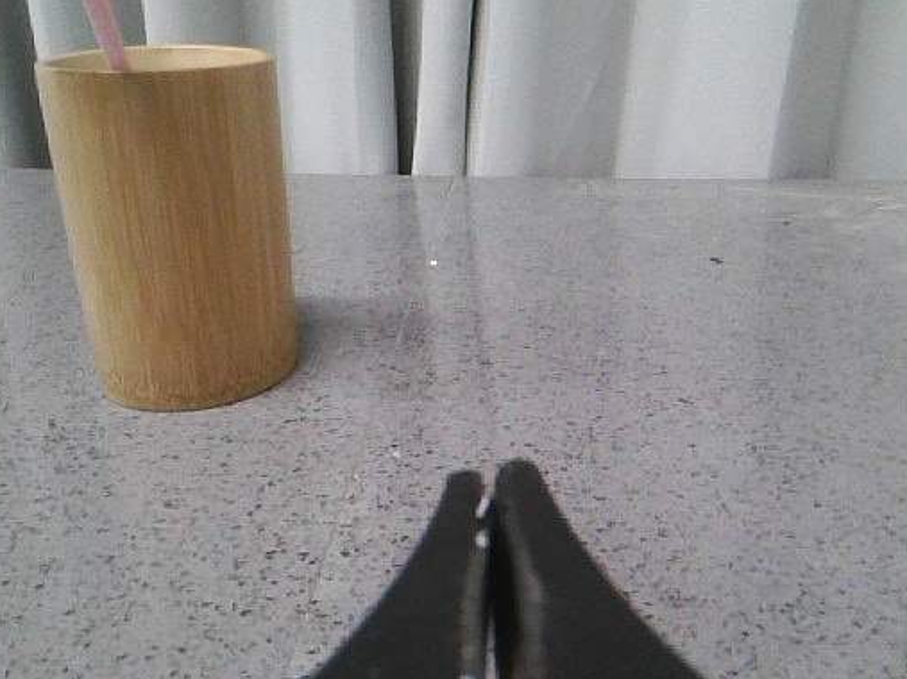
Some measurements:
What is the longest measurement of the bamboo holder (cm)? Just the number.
14.7
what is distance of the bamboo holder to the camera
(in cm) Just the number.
30.1
